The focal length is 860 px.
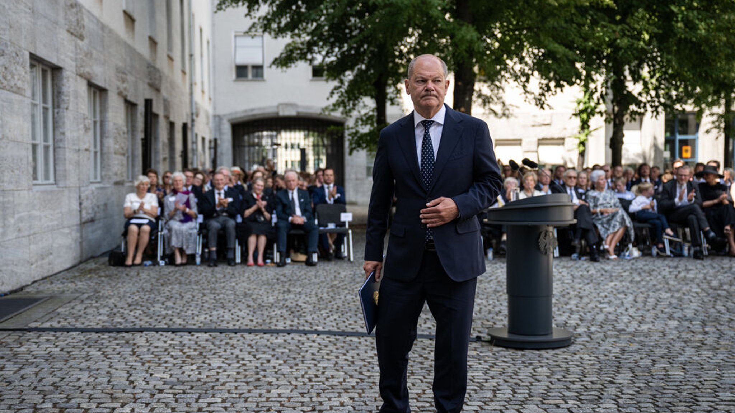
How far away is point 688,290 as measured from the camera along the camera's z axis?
34.8 feet

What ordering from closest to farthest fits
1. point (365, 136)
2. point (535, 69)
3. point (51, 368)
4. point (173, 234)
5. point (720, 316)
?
point (51, 368)
point (720, 316)
point (173, 234)
point (535, 69)
point (365, 136)

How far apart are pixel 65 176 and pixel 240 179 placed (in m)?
5.19

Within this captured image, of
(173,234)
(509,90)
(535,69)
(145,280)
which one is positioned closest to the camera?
(145,280)

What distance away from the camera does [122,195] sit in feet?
53.6

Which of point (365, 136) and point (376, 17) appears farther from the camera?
point (365, 136)

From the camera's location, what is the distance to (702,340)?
739 centimetres

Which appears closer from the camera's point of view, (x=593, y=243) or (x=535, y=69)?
(x=593, y=243)

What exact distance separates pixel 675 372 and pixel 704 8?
53.6 ft

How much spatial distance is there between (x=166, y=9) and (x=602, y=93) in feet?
37.9

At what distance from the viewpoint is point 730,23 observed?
62.5 ft

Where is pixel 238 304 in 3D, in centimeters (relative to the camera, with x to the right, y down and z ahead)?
(-142, 109, 945)

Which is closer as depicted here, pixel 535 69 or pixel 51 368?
pixel 51 368

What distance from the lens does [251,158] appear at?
1492 inches

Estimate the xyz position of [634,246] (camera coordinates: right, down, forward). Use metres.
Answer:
(4.79, 0.72, 15.36)

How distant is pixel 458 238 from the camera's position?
163 inches

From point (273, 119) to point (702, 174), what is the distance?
24.6m

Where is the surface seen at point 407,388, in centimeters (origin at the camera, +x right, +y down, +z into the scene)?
(21, 96, 452)

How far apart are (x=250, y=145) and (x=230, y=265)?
80.6ft

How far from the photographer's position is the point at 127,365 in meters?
6.31

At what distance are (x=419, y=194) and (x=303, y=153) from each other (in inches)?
1038

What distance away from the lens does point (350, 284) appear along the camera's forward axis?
11.4 metres

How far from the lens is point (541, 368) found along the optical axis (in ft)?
20.9
